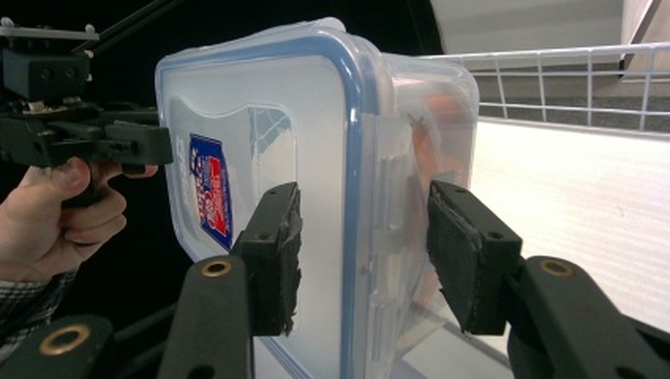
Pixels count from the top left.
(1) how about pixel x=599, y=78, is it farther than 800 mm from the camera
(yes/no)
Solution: Yes.
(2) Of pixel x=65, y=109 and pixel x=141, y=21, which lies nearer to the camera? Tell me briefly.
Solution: Pixel x=65, y=109, by the look of it.
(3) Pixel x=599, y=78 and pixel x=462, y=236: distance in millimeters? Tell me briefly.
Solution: 1799 mm
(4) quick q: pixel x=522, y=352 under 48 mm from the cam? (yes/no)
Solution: No.
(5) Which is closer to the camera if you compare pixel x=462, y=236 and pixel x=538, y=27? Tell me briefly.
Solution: I'd say pixel x=462, y=236.
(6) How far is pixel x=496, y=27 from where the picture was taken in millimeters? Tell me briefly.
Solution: It's 1550 mm away.
